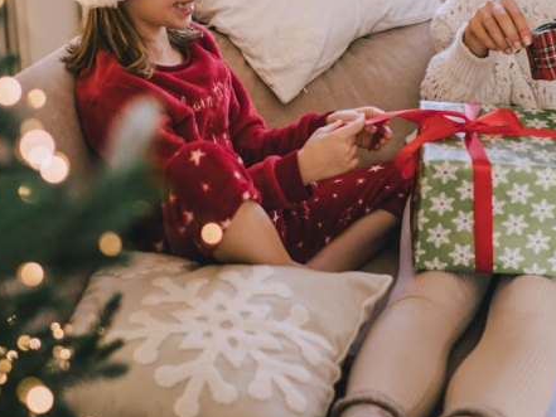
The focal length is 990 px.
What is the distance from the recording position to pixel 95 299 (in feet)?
4.85

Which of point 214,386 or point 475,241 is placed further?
point 475,241

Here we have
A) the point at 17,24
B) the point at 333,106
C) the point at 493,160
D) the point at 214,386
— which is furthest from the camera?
the point at 17,24

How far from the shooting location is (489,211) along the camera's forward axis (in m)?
1.59

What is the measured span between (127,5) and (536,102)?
0.84 metres

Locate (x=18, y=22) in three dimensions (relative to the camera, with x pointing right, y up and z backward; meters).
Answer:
(-0.73, 0.53, -2.82)

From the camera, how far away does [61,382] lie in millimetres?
871

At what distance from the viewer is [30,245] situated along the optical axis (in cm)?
73

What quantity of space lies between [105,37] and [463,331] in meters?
0.78

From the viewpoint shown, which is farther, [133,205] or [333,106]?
[333,106]

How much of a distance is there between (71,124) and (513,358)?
808mm

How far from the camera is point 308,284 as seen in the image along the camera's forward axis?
1466 mm

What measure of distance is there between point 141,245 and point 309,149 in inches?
13.1

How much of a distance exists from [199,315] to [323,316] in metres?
0.18

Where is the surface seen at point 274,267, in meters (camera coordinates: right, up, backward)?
(-0.01, -0.09, -1.50)

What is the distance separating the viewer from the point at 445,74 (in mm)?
1963

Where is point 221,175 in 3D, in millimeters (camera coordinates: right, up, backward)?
(-89, 52, -1567)

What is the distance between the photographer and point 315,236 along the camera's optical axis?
1.90 meters

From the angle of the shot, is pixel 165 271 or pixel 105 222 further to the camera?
pixel 165 271

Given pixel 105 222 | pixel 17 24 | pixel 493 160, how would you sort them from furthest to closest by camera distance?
1. pixel 17 24
2. pixel 493 160
3. pixel 105 222

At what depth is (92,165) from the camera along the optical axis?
5.70ft

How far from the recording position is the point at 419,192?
1.63m

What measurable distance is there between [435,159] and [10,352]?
881mm
